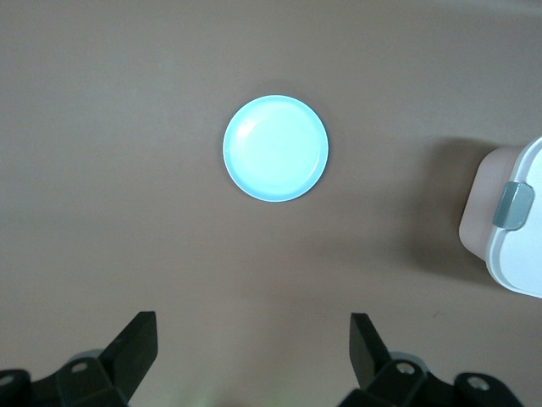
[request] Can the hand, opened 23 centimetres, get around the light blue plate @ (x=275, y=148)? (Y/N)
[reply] Y
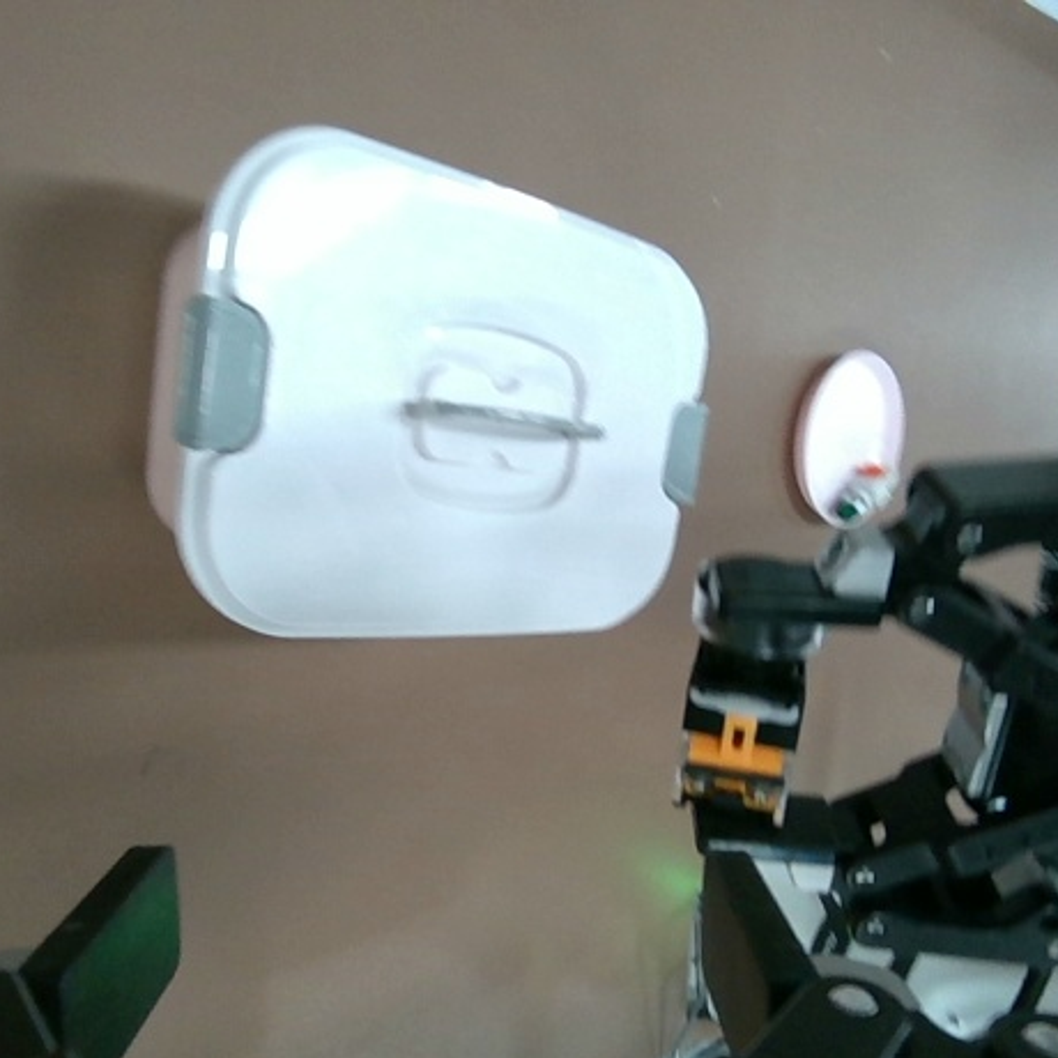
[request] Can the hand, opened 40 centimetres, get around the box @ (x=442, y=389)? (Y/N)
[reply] Y
